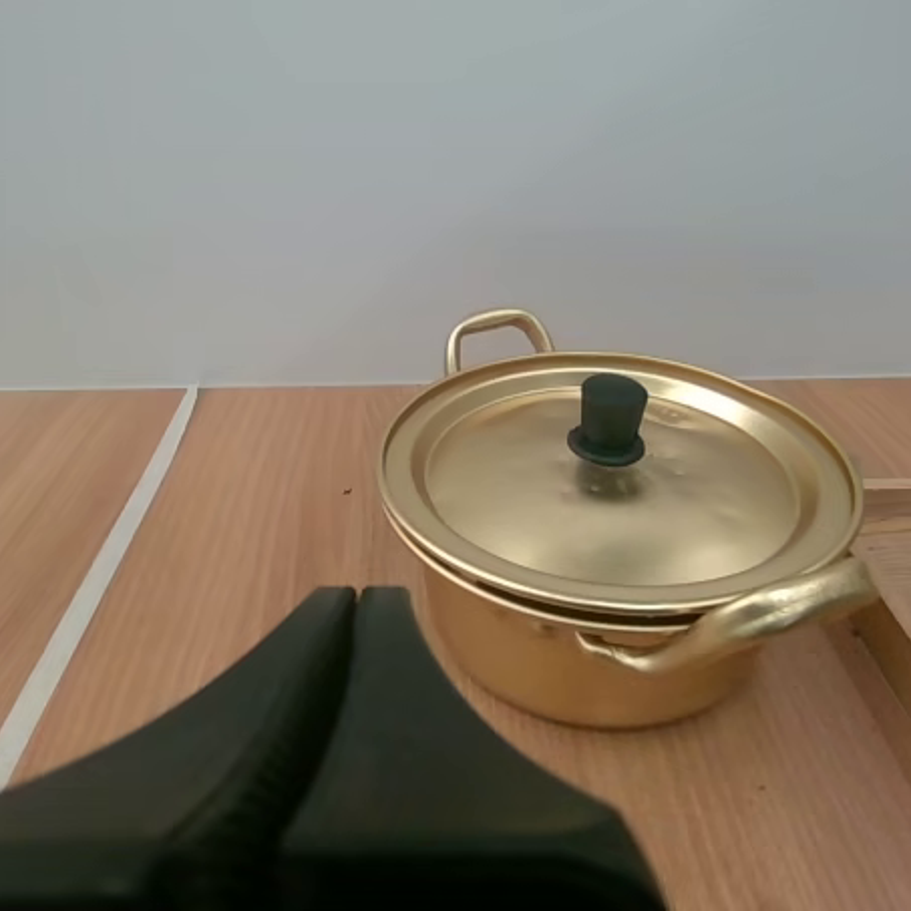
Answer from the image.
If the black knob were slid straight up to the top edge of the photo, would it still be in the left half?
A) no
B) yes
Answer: A
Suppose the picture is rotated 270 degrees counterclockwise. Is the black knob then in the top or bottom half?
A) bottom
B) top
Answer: A
